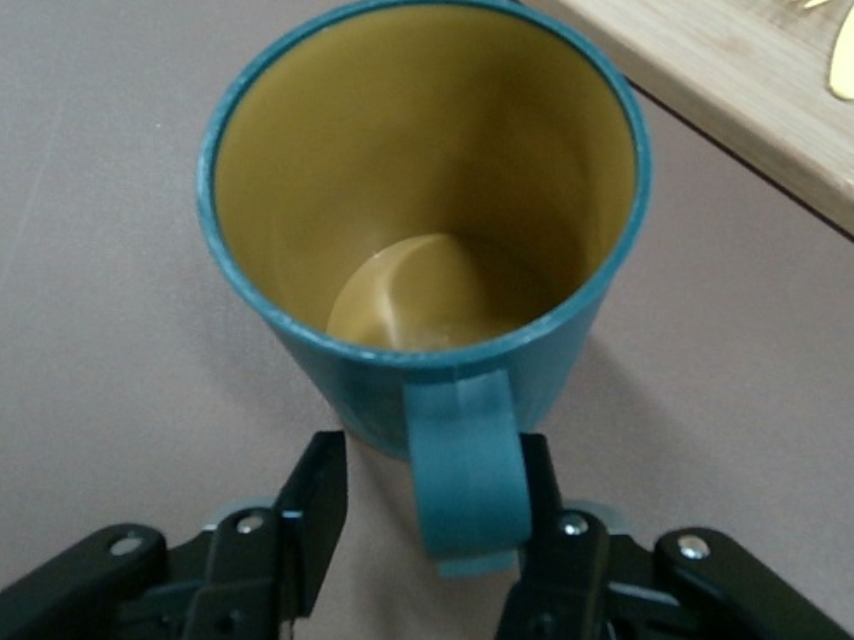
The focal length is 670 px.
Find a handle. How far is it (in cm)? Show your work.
Pixel: (428, 495)
Opposite edges: (412, 482), (523, 465)
Span in the image = sqrt((523 - 412)^2 + (482 - 465)^2) = 112 px
True span: about 1.8 cm
Depth = focal length * true span / span in the image = 670 * 1.8 / 112 = 10.8 cm
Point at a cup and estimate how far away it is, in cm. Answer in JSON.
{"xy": [421, 202], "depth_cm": 19.4}
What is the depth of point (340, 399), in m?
0.132
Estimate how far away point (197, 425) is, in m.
0.193
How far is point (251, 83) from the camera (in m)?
0.128
